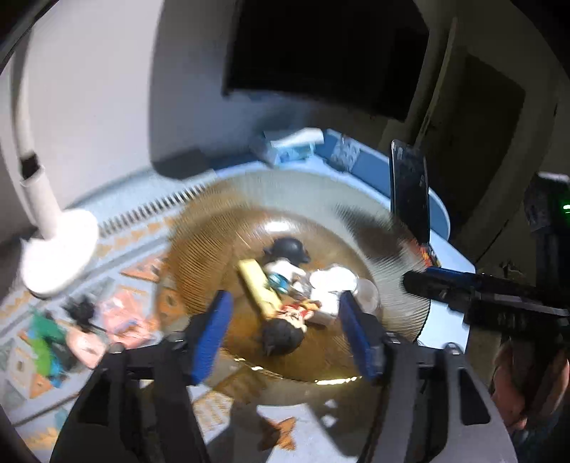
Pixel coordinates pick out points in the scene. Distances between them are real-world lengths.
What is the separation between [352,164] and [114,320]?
0.548m

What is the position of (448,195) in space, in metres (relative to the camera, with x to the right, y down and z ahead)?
(1.510, -0.389, 1.548)

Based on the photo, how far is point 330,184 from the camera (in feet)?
1.014

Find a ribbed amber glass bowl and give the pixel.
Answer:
[213, 256]

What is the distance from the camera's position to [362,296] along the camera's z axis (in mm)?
220

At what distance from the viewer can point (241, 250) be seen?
0.872 feet

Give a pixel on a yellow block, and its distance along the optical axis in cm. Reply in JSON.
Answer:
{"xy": [258, 286], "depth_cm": 22.2}

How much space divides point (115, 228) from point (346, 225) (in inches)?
13.67

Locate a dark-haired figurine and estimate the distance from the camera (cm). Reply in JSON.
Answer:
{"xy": [285, 331], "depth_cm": 15.9}

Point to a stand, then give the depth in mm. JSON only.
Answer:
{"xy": [409, 192], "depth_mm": 286}

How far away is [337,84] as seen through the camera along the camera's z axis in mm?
393

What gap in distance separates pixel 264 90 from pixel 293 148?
18.3 cm

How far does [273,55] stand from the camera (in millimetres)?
255

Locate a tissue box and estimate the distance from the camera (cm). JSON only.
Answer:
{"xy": [285, 146], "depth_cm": 44.5}

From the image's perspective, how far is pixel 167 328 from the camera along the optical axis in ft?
0.593

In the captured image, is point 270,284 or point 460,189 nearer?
point 270,284

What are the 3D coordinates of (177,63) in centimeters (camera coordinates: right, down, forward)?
(-17.3, -28.9, 24.3)

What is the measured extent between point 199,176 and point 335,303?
0.323 meters

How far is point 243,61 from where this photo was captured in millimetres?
236

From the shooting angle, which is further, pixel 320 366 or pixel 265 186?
pixel 265 186

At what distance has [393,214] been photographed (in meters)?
0.267
